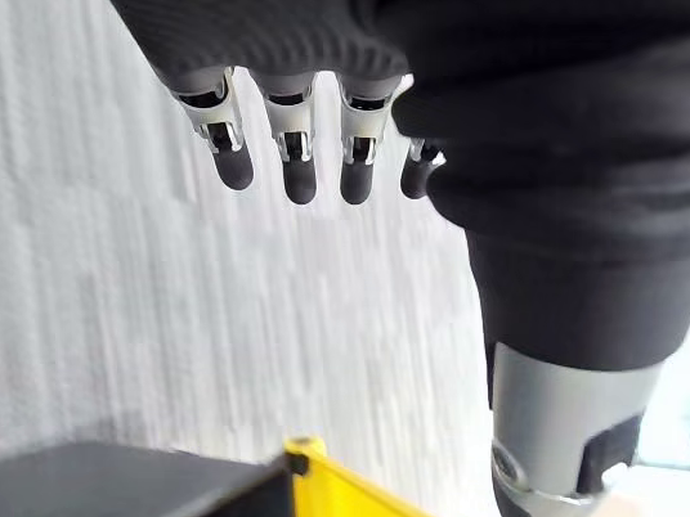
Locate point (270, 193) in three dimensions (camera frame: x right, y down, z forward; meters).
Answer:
(-0.175, -0.156, 0.954)

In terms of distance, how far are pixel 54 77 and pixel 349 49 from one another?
2.400ft

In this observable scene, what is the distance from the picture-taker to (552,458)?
0.10m

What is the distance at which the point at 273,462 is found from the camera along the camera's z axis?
13.73 inches

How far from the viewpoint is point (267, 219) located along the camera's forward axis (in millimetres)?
939

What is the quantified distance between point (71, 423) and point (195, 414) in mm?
201

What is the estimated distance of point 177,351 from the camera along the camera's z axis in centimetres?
73.6

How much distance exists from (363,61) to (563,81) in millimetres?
42

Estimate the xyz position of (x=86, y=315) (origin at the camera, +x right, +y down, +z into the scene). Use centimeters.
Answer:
(-38.5, 8.6, 62.4)

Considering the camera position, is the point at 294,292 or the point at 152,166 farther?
the point at 294,292

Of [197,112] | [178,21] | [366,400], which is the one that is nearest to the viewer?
[178,21]

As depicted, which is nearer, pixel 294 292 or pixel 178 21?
pixel 178 21

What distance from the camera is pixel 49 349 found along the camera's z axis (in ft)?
1.92

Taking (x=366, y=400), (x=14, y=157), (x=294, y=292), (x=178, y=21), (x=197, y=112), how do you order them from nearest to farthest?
(x=178, y=21) < (x=197, y=112) < (x=14, y=157) < (x=294, y=292) < (x=366, y=400)

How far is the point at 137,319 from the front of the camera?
0.68m

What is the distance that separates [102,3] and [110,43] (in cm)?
6.5

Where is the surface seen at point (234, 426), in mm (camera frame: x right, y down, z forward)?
(-221, 341, 823)

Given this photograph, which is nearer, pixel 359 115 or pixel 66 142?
pixel 359 115

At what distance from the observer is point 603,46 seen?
0.04 metres

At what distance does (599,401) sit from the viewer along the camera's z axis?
0.08 metres

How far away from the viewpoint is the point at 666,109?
0.132ft

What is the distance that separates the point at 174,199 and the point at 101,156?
132mm

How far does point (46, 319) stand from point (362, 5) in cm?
68.4
